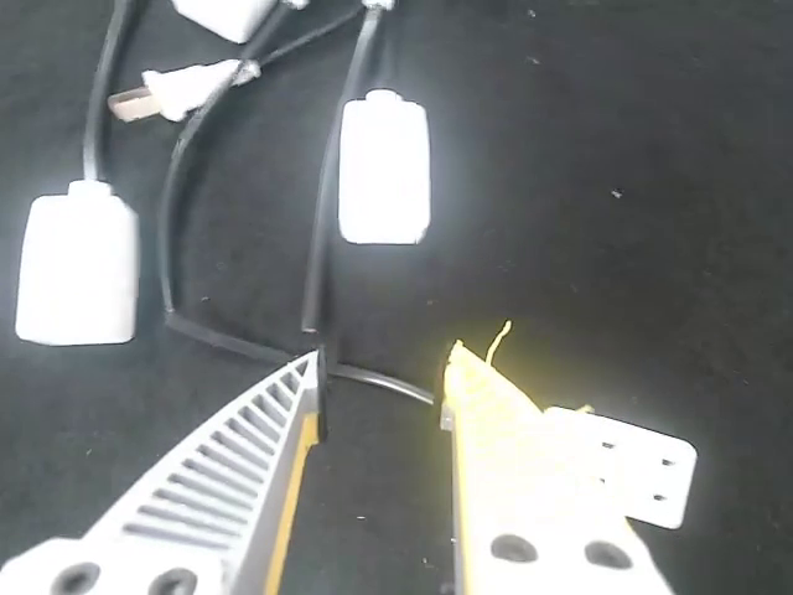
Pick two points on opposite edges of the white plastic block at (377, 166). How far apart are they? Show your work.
Real size ≈ 3.4 cm
Endpoints: (340, 166), (429, 166)
Size in the image = 429 - 340 = 89 px
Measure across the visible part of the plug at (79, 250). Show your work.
Real size ≈ 6.1 cm
Endpoints: (74, 344), (84, 180)
Size in the image = sqrt((84 - 74)^2 + (344 - 180)^2) = 164 px
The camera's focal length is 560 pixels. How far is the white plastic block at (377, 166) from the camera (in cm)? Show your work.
Distance = focal length * real size / size in the image = 560 * 3.4 / 89 = 21.4 cm
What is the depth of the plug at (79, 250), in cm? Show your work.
Distance = focal length * real size / size in the image = 560 * 6.1 / 164 = 20.8 cm
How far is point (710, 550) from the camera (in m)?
0.205
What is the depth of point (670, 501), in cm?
19.7
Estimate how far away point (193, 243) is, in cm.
21.6
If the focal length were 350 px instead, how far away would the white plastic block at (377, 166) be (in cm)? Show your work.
Distance = focal length * real size / size in the image = 350 * 3.4 / 89 = 13.4 cm
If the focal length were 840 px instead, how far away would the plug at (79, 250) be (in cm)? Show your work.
Distance = focal length * real size / size in the image = 840 * 6.1 / 164 = 31.2 cm
